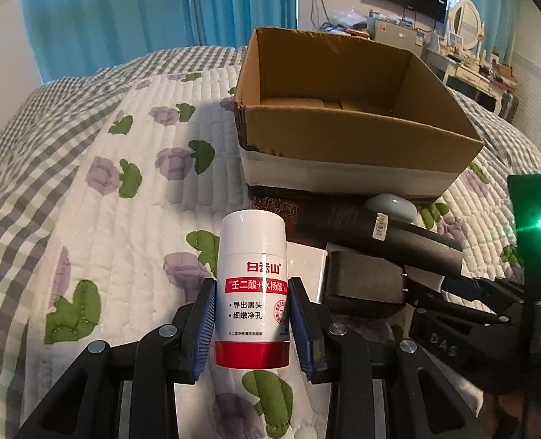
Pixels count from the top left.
open cardboard box visible? Answer yes or no.
Yes.

How far from the camera would you say the spot at pixel (183, 361) is, in metres?
0.06 m.

Between the spot at pixel (322, 128) and the spot at pixel (265, 190), which is further from where the shot was taken?
The spot at pixel (265, 190).

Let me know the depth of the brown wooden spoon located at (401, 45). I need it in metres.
Can't see any brown wooden spoon.

